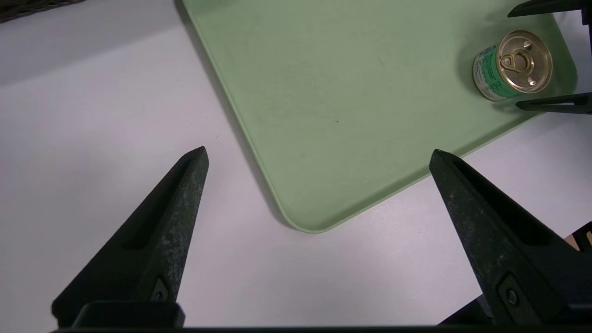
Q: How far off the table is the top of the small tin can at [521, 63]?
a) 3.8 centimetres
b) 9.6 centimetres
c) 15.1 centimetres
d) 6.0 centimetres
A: a
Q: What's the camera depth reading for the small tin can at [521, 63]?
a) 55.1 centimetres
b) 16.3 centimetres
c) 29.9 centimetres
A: c
